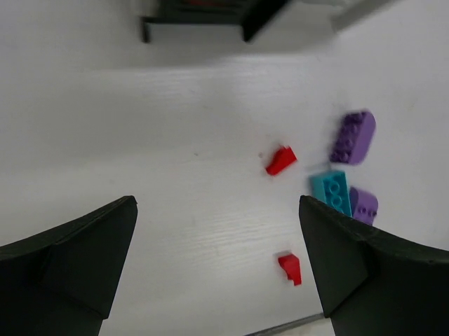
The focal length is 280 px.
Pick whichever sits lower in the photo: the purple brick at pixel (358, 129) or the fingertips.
In the photo, the fingertips appear lower than the purple brick at pixel (358, 129).
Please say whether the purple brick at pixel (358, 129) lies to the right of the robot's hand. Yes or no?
yes
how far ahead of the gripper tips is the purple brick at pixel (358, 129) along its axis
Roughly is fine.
Estimated 143 millimetres.
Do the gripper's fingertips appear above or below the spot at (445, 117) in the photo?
In the photo, the gripper's fingertips are below the spot at (445, 117).
